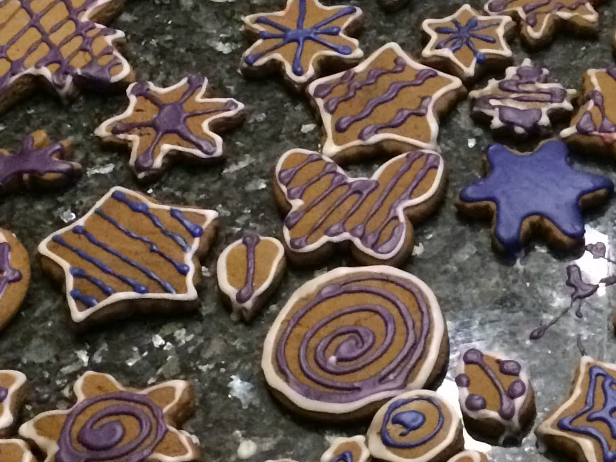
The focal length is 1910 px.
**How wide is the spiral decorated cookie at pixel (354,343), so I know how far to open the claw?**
Maybe 81 millimetres.

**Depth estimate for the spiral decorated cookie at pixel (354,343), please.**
About 828 millimetres.

